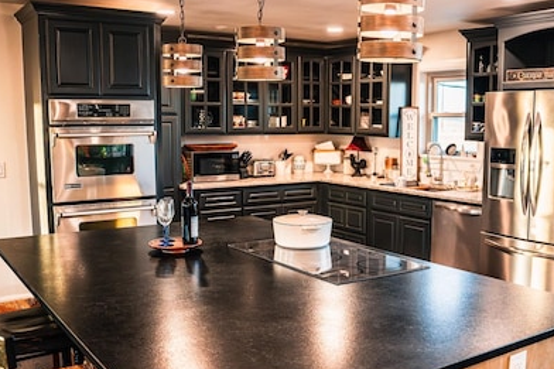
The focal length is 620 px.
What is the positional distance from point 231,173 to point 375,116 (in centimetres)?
163

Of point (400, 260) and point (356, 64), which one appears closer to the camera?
point (400, 260)

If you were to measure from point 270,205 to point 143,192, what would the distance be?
5.33ft

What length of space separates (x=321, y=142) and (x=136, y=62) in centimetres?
306

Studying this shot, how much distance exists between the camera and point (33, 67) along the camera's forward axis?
4.95 metres

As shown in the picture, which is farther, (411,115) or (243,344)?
(411,115)

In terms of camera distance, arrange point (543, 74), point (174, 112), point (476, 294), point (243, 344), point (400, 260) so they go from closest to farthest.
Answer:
point (243, 344) → point (476, 294) → point (400, 260) → point (543, 74) → point (174, 112)

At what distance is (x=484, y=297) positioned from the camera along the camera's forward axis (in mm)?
2220

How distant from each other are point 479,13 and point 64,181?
354cm

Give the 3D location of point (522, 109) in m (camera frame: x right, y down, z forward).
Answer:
(1.79, -0.55, 4.42)

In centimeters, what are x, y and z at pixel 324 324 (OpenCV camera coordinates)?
(15, 44, 194)

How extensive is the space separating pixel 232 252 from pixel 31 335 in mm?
941

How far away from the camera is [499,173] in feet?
15.2

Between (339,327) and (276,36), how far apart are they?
4.71 feet

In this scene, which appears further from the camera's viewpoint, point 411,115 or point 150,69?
point 411,115

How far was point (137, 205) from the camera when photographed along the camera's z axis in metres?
5.19

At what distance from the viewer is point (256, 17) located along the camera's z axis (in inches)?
215

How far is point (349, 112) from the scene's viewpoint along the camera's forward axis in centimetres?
687

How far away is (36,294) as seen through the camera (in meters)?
2.37

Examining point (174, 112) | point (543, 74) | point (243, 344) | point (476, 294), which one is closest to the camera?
point (243, 344)

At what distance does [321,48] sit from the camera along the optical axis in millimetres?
6997

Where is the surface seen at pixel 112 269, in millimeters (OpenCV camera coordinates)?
(-709, 370, 2750)

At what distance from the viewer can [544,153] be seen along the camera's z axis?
4264mm
